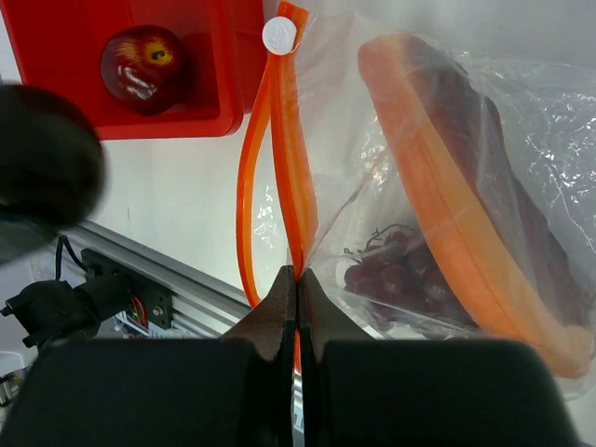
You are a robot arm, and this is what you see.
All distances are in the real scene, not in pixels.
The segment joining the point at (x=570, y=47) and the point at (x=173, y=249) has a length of 438 millimeters.
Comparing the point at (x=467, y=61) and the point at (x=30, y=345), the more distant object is the point at (x=30, y=345).
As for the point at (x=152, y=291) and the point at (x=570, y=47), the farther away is the point at (x=152, y=291).
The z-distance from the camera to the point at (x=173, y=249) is 473 millimeters.
